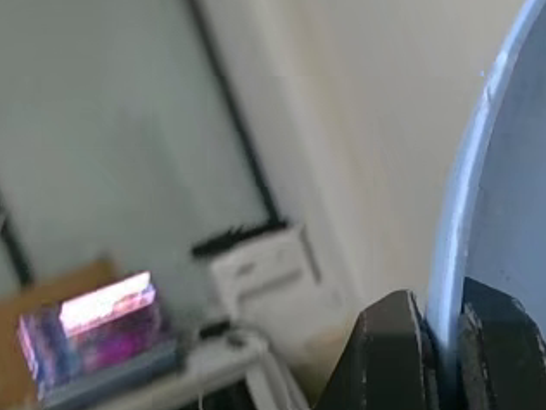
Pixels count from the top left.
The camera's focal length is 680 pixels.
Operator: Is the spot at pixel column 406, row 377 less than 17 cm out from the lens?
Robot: yes
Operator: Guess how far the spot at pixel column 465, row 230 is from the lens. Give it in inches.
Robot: 3.2 in
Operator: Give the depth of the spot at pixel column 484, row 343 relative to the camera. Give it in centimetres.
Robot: 7.2 cm
